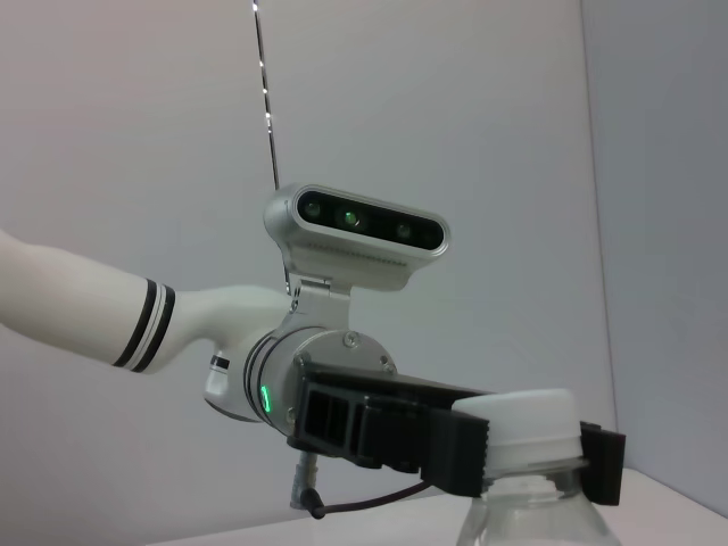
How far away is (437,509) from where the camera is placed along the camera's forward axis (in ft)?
2.45

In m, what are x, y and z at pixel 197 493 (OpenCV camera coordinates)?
(-0.188, 0.234, 0.744)

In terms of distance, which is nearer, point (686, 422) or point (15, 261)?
point (15, 261)

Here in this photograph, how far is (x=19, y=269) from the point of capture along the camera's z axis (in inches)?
14.58

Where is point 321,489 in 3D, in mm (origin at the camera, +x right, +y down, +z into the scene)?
(-57, 239, 769)

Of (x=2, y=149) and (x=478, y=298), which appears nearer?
(x=2, y=149)

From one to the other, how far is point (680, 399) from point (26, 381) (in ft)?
2.18

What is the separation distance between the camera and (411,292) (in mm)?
785

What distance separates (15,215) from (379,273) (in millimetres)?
529

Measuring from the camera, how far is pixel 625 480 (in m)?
0.78

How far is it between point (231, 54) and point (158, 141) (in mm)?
121

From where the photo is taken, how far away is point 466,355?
0.80 m

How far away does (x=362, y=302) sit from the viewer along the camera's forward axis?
0.77 m

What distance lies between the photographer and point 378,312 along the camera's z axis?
2.549 ft

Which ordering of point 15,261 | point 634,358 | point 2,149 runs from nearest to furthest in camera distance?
1. point 15,261
2. point 2,149
3. point 634,358

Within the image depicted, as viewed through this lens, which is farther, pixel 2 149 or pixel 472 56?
pixel 472 56

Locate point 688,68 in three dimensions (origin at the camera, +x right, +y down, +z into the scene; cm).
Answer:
(29.4, -19.1, 64.6)

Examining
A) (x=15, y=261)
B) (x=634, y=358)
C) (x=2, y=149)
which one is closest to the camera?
(x=15, y=261)

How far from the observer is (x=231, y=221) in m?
0.74

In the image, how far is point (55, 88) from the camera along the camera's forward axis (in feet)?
2.30

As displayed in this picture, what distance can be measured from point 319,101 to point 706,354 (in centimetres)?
47.0

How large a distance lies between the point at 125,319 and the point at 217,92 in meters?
0.41

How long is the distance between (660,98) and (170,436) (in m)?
0.61
